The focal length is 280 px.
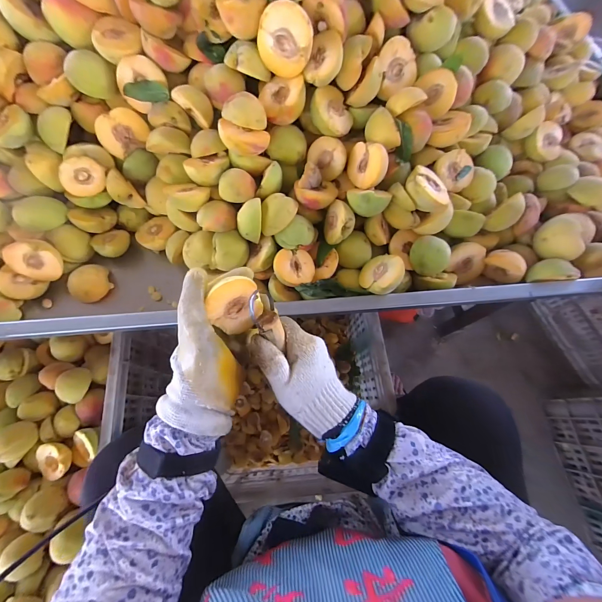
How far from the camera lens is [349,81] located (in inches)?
15.26

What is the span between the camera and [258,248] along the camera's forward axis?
41.3 cm

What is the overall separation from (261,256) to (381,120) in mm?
245

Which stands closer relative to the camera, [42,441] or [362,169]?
[362,169]

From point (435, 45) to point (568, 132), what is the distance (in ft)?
1.117

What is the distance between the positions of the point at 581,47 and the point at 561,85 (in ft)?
0.580

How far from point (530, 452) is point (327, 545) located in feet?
2.932

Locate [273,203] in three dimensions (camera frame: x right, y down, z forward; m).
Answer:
(-0.037, -0.131, 0.380)

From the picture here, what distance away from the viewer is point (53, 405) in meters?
0.531

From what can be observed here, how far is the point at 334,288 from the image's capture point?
1.343ft

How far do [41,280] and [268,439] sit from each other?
0.492 metres

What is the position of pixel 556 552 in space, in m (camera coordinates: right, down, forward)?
(0.202, 0.199, 0.224)

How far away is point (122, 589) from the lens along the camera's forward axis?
219 mm

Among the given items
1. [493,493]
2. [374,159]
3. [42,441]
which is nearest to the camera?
[493,493]

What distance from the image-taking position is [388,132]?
0.381 m

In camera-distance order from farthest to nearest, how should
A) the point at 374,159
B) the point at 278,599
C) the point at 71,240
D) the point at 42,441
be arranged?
the point at 42,441, the point at 71,240, the point at 374,159, the point at 278,599

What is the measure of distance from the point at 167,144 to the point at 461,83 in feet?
1.462

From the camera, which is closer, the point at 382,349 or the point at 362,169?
the point at 362,169

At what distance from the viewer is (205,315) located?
0.849ft

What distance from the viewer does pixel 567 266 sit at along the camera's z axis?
0.398 meters

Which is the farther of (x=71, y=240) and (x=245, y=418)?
(x=245, y=418)

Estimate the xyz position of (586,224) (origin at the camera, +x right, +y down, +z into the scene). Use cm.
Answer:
(43.4, -11.7, 43.0)

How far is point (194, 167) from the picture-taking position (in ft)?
1.260
